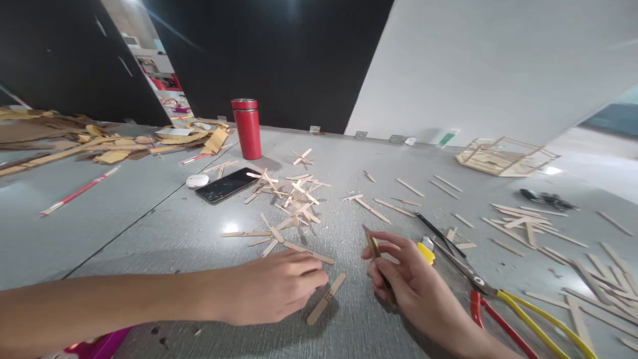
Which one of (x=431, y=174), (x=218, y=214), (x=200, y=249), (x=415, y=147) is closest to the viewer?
(x=200, y=249)

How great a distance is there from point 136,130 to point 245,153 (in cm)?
53.7

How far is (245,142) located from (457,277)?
1.947 ft

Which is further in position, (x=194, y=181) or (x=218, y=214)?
(x=194, y=181)

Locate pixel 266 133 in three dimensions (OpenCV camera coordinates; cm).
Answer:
(-24.6, -28.1, 73.2)

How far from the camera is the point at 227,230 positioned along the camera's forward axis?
0.964 ft

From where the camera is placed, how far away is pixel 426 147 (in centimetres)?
83.6

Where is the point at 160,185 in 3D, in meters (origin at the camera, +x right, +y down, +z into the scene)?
(-0.400, 0.020, 0.355)

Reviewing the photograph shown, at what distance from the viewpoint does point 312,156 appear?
1.988ft

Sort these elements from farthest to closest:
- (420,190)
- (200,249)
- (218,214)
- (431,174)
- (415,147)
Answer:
(415,147) > (431,174) > (420,190) > (218,214) > (200,249)

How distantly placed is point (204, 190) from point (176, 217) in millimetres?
98

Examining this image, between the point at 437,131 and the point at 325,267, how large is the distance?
0.910m

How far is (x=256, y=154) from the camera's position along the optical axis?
0.516 meters

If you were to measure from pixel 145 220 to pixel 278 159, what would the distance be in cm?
39.5

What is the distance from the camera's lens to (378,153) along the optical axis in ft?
2.346

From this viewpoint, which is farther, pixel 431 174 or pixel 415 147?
pixel 415 147

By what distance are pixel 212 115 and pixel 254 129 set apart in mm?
554

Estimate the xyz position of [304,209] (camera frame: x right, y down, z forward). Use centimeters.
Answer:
(-3.3, 8.3, 34.4)

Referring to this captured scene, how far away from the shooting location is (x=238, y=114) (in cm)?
40.5

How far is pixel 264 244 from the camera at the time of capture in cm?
29.0

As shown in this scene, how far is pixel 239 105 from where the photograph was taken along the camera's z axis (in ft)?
1.269

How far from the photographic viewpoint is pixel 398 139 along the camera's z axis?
0.832m

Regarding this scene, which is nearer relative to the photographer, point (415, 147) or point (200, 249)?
point (200, 249)
